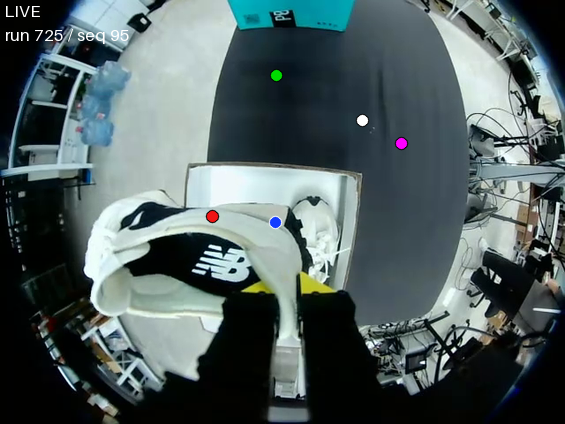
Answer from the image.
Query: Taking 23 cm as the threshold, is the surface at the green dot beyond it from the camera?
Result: Yes
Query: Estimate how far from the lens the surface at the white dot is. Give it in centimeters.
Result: 34.6 cm
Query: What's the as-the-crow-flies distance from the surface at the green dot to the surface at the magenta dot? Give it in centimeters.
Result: 32.0 cm
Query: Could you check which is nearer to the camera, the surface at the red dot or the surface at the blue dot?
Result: The surface at the red dot
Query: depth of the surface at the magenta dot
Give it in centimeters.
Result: 34.7 cm
